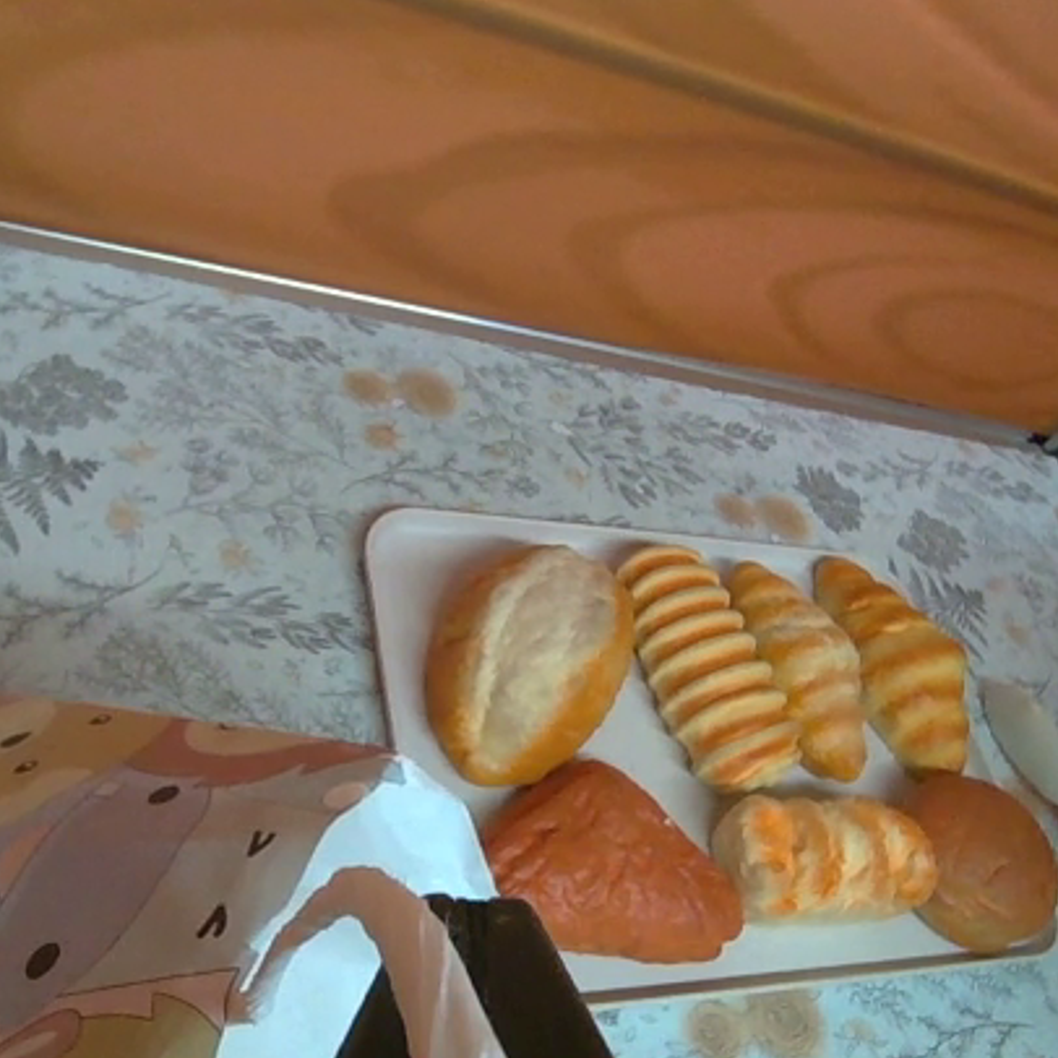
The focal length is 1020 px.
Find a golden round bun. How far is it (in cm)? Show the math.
Pixel: (1001, 882)
Edges: (972, 780), (998, 953)
Apparent size = sqrt((998 - 972)^2 + (953 - 780)^2) = 175 px
Physical size: about 8.9 cm
Distance from the camera = focal length * physical size / apparent size = 1020 * 8.9 / 175 = 51.9 cm
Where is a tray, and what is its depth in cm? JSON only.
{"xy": [423, 551], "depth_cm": 56.1}
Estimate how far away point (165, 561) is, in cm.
49.8
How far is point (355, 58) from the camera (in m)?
0.571
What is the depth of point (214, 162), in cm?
60.7
